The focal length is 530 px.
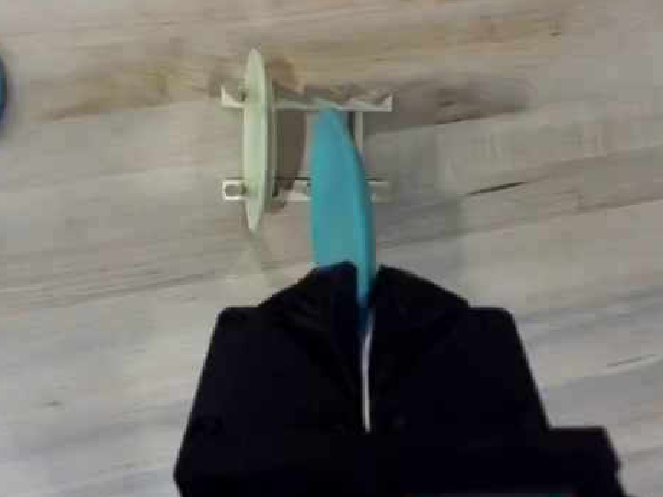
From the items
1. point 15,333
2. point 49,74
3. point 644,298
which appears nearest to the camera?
point 49,74

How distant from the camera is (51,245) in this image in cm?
40.5

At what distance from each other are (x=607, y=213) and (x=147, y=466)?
431mm

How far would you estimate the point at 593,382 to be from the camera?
1.487 ft

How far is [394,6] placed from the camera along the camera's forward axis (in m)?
0.395

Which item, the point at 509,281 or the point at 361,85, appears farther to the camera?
the point at 509,281

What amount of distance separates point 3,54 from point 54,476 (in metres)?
0.322

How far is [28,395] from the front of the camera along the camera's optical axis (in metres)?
0.421

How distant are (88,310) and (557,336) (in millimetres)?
381

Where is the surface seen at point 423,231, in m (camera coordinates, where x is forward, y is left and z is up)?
(0.423, -0.074, 0.014)

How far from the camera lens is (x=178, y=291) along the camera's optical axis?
16.41 inches

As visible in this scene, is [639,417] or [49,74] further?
[639,417]

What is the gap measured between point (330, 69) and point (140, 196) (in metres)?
0.173

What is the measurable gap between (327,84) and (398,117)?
60 millimetres

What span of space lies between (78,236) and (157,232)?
0.058 metres

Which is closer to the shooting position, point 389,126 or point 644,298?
point 389,126

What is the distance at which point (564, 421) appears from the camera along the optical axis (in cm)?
45.7

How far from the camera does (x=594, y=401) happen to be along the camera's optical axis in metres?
0.456

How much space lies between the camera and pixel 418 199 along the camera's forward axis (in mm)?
419

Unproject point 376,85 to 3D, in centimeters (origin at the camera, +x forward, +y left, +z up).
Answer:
(40.3, -3.5, 12.6)

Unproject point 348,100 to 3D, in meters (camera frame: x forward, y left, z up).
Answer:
(0.391, -0.013, 0.111)

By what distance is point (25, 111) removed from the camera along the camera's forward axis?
39.0cm

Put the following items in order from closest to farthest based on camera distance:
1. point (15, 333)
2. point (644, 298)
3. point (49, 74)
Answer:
point (49, 74), point (15, 333), point (644, 298)
